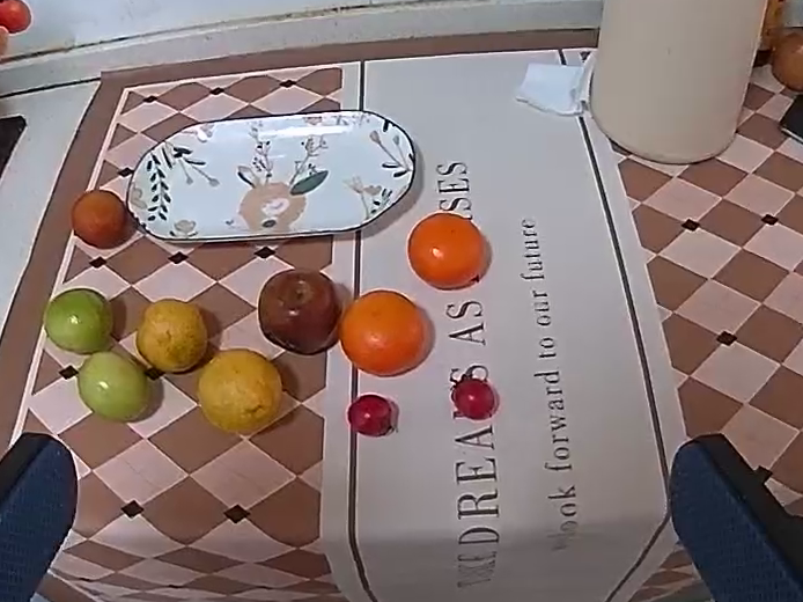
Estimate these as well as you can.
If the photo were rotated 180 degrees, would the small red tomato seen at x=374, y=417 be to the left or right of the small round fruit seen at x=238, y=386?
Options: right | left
left

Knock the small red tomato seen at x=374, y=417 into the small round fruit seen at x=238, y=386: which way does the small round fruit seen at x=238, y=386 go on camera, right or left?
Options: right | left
left

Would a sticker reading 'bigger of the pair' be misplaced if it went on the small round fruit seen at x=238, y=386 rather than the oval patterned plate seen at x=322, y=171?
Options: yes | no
yes

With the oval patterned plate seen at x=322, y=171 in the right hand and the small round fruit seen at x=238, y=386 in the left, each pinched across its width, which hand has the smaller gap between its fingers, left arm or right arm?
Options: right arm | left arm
left arm

